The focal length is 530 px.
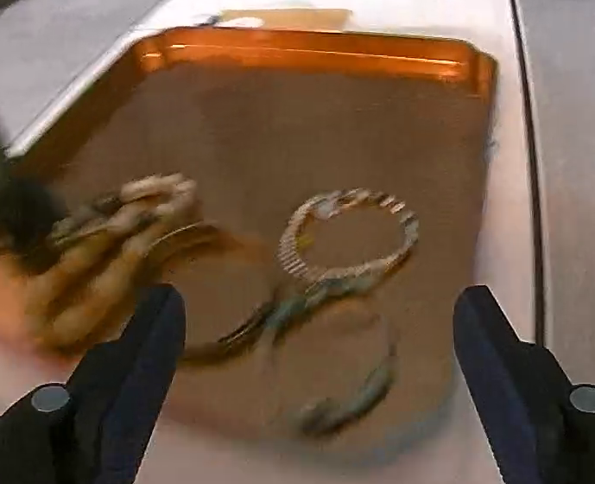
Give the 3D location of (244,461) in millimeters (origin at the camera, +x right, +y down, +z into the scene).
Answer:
(-18, 73, 166)

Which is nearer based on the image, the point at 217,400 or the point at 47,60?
the point at 217,400

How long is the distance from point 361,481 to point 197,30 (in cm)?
32.0

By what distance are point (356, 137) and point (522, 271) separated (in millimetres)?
119

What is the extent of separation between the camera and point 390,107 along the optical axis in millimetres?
289

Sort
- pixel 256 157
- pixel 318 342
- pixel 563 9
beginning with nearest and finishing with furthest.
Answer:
1. pixel 318 342
2. pixel 256 157
3. pixel 563 9

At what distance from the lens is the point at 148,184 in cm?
26.1

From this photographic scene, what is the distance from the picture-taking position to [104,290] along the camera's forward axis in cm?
21.4

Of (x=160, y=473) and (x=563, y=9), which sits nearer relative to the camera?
(x=160, y=473)

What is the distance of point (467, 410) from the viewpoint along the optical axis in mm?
166

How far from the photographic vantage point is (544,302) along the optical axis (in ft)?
0.612

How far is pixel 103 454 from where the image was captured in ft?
0.238

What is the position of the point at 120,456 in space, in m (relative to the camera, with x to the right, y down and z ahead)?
(-0.028, 0.036, 0.078)

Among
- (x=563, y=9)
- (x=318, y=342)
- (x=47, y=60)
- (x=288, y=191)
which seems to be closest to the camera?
(x=318, y=342)

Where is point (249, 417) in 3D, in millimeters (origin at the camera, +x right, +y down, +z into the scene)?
(-17, 61, 176)

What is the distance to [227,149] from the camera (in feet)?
0.940

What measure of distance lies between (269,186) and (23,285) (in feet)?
0.431

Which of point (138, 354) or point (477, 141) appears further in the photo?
point (477, 141)

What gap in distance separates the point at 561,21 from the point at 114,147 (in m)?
0.324

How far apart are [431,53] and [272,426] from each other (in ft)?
0.781

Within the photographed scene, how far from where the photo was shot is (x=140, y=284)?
0.221 m

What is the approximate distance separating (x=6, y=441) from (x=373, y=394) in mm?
127

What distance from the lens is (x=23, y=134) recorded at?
0.333 meters
